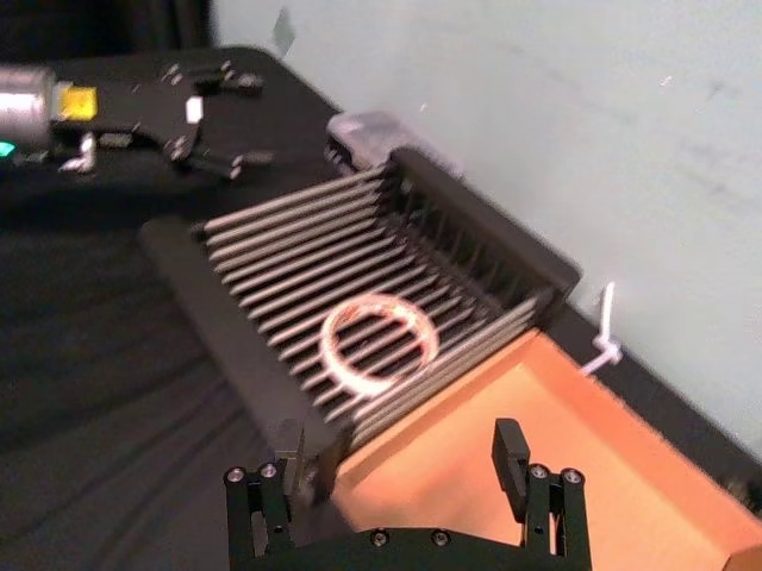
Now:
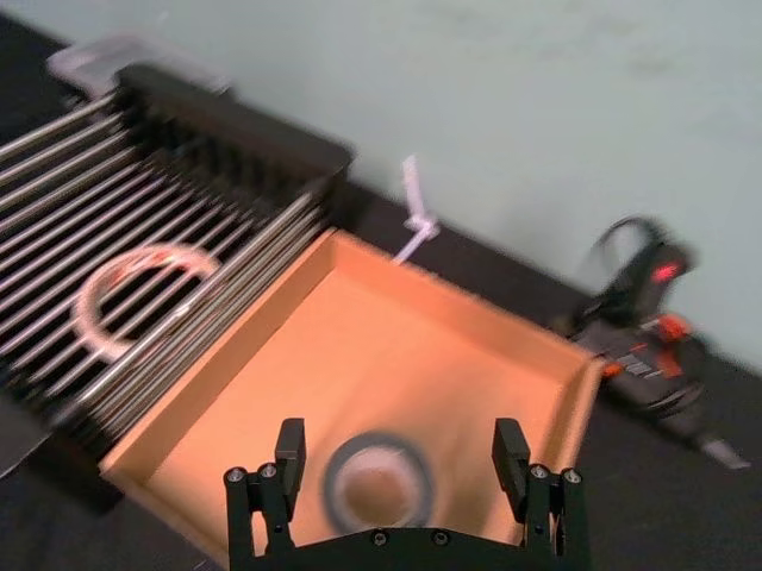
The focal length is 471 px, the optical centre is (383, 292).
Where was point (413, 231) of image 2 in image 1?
[599, 350]
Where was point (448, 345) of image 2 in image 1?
[617, 470]
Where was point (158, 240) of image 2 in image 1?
[383, 291]
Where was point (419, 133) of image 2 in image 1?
[633, 268]
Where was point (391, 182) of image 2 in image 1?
[582, 296]
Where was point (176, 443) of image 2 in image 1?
[373, 471]
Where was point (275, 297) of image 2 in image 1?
[481, 376]
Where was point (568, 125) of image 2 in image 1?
out of view
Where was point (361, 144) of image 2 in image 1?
[568, 258]
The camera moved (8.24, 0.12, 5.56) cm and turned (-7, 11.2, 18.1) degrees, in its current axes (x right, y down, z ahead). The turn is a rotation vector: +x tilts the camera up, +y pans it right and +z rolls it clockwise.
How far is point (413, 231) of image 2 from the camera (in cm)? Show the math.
Same point in image 1: (599, 350)
Lens distortion: small
With the camera's turn undone = (599, 350) rotated by (7, -11.2, -18.1) degrees = (495, 240)
Shift in x = 495 - 413 = 82 px
Pixels from centre = 495 - 383 = 112 px
Depth = (focal length * move right - pixels from centre * move ahead) / shift = (471 * 8.24 - 112 * 5.56) / 82 = (3881.04 - 622.72) / 82 = 3258.32 / 82 = 39.7 cm
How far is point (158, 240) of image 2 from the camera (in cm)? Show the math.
Same point in image 1: (383, 291)
Lens distortion: small
With the camera's turn undone = (383, 291) rotated by (7, -11.2, -18.1) degrees = (281, 248)
Shift in x = 281 - 158 = 123 px
Pixels from centre = 281 - 383 = -102 px
Depth = (focal length * move right - pixels from centre * move ahead) / shift = (471 * 8.24 - (-102) * 5.56) / 123 = (3881.04 - (-567.12)) / 123 = 4448.16 / 123 = 36.2 cm
